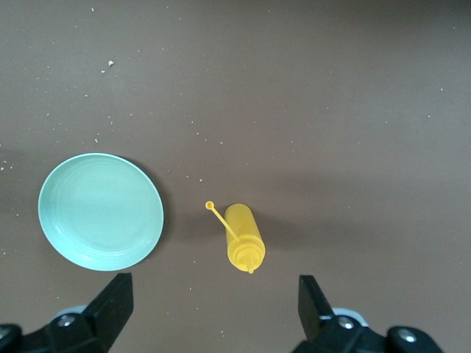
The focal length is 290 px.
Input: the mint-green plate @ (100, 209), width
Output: roughly 196 mm
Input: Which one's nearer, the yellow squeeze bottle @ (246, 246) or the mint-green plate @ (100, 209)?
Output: The yellow squeeze bottle, it seems.
